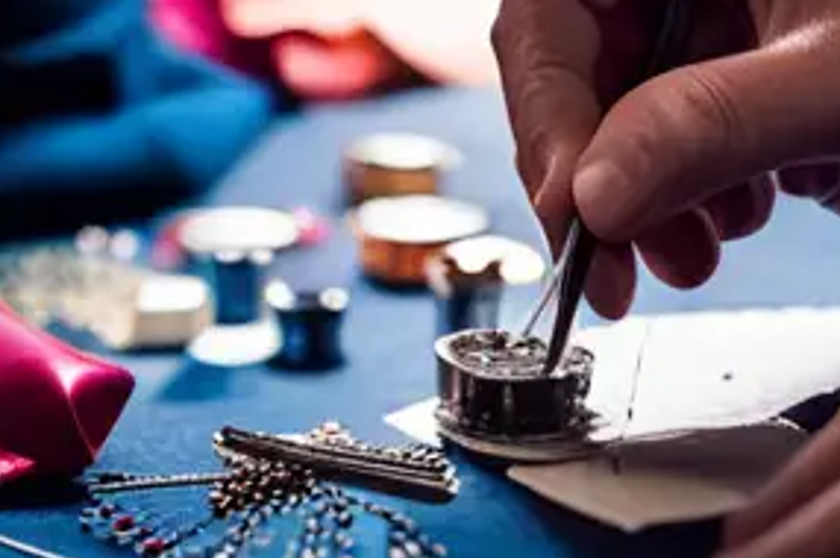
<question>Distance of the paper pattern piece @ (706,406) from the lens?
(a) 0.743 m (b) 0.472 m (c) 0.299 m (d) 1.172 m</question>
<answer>a</answer>
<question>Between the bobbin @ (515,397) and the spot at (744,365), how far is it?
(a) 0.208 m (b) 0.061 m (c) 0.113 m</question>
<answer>b</answer>
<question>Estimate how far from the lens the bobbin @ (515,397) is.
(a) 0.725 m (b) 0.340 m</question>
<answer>a</answer>
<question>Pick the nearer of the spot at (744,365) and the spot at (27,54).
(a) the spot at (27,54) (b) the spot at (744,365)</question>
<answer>b</answer>
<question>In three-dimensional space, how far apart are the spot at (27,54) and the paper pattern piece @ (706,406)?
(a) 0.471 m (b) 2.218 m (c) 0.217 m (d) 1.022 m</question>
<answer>c</answer>
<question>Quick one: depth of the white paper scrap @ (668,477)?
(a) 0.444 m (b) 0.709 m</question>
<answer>b</answer>
